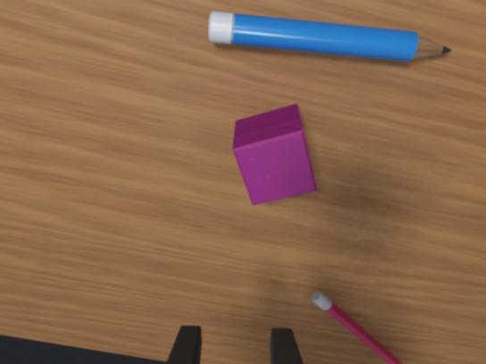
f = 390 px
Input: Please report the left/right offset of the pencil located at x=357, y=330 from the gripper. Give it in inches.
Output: Right: 3.4 in
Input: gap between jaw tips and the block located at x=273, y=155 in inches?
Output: 3.4 in
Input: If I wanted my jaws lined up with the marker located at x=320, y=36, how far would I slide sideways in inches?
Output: Right: 1.3 in
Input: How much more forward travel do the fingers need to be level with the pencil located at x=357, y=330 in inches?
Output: 4.4 in
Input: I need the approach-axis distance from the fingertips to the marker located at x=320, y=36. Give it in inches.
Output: 4.0 in
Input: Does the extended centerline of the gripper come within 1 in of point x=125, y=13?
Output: No
